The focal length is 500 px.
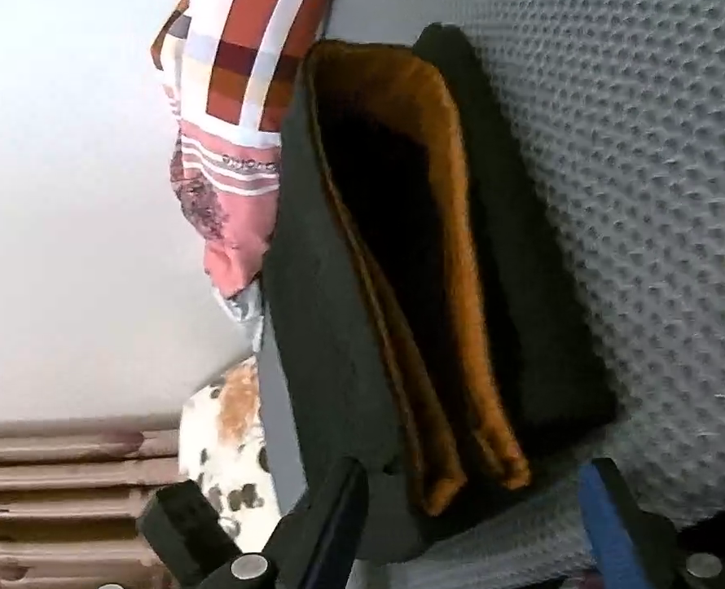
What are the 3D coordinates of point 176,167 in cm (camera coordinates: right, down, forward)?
(-30.3, -20.3, 74.7)

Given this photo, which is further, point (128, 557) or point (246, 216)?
point (128, 557)

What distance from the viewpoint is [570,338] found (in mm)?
131

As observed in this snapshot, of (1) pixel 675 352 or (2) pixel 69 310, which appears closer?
(1) pixel 675 352

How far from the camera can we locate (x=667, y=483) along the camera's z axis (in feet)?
0.334

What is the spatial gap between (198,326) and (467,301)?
103.2 cm

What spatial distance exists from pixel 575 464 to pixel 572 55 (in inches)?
5.12

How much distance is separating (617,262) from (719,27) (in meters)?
0.070

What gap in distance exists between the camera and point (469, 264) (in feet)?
0.494

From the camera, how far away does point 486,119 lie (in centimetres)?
16.8

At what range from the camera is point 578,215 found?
13.7 centimetres

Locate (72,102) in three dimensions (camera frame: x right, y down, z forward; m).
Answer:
(-0.459, -0.295, 0.635)

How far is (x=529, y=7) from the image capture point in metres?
0.159

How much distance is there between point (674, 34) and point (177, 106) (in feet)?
2.159

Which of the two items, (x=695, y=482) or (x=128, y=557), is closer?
(x=695, y=482)

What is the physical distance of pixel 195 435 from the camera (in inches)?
43.78

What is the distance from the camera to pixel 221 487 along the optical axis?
96.6cm
